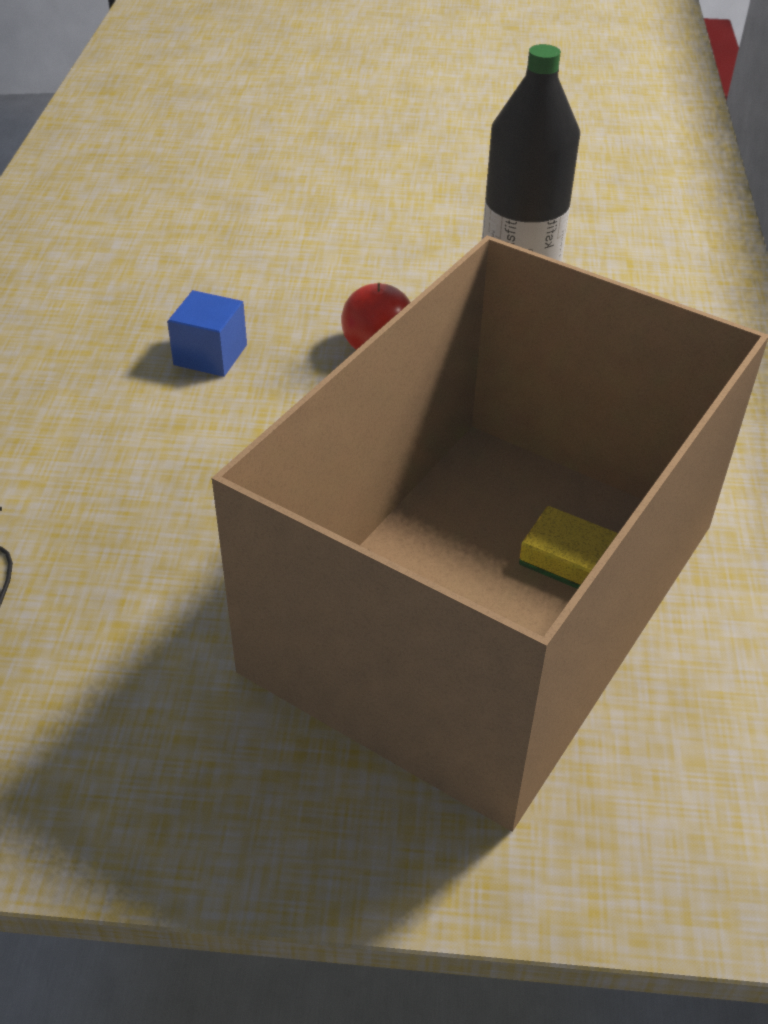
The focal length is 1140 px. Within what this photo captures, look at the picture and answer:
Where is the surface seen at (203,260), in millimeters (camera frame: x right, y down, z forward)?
(-217, -302, 1376)

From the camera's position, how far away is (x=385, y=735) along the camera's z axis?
865 mm

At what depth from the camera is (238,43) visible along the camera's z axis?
5.965 ft

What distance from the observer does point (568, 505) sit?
1083 millimetres

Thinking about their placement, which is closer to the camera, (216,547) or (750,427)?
(216,547)

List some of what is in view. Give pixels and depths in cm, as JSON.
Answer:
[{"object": "block", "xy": [207, 333], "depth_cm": 118.2}, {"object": "bottle", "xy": [533, 160], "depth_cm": 110.6}]

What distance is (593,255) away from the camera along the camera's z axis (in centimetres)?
139.6

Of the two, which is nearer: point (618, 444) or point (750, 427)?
point (618, 444)

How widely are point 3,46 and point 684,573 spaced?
3.045 m

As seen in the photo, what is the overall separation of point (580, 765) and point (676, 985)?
0.563ft

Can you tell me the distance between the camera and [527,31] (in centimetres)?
186.8

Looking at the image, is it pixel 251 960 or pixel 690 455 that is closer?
pixel 690 455

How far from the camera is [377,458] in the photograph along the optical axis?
997 millimetres

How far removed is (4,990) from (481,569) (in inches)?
39.24

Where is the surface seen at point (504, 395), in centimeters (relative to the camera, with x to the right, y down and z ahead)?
(11.7, -11.3, 111.1)

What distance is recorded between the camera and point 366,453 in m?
0.974

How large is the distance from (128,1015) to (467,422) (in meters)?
0.952

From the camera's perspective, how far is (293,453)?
2.833 ft
